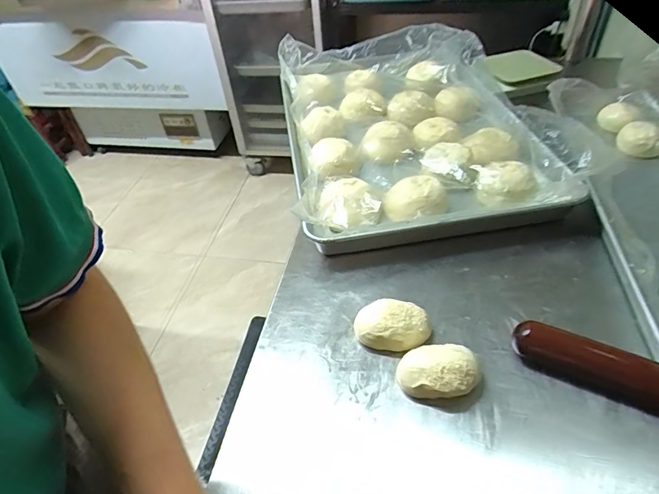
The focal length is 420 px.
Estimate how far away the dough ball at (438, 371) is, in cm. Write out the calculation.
Edge pixels: (395, 376), (480, 371)
Real size ≈ 8.8 cm
Size in the image = √((480 − 395)² + (376 − 371)²) = 85 px
Distance = focal length × real size ÷ size in the image = 420 × 8.8 ÷ 85 = 43.5 cm
